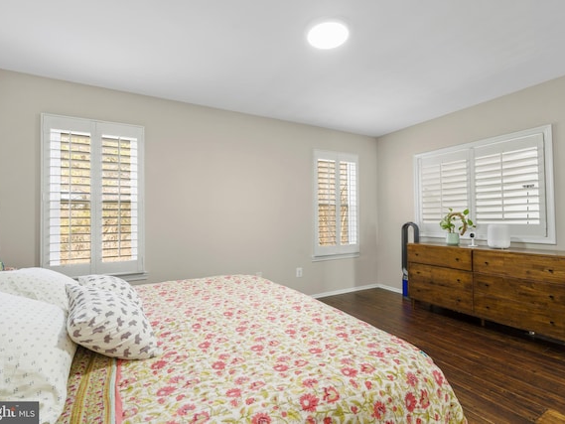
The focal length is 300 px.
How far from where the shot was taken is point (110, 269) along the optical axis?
307 centimetres

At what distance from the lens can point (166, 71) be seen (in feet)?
9.13

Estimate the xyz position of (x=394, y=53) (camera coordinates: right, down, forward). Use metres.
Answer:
(0.94, -1.32, 2.45)

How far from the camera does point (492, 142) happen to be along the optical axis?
3.44 m

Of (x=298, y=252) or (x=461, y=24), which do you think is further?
(x=298, y=252)

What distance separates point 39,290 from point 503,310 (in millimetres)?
3739

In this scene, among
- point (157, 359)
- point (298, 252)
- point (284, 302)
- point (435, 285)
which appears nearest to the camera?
point (157, 359)

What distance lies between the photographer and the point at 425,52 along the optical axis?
2.42 metres

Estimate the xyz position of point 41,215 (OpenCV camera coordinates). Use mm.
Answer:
(-2258, 38, 2818)

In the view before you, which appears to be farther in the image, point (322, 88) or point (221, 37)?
point (322, 88)

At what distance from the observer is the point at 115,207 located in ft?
10.2

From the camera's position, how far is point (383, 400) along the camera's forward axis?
1.05 m

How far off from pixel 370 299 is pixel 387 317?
732 mm

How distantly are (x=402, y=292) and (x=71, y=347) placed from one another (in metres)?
4.24

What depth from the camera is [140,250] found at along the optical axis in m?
3.21

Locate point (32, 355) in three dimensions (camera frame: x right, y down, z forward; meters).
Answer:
(-0.79, 0.46, 0.95)

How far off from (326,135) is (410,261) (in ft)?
7.23

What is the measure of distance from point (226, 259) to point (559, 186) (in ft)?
12.0

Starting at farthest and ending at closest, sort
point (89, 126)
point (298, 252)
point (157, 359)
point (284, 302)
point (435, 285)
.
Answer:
point (298, 252)
point (435, 285)
point (89, 126)
point (284, 302)
point (157, 359)

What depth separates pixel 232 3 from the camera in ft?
6.19

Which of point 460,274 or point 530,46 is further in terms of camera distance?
point 460,274

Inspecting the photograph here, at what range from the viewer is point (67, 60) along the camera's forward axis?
256 centimetres

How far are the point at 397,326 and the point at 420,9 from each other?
2.92 metres
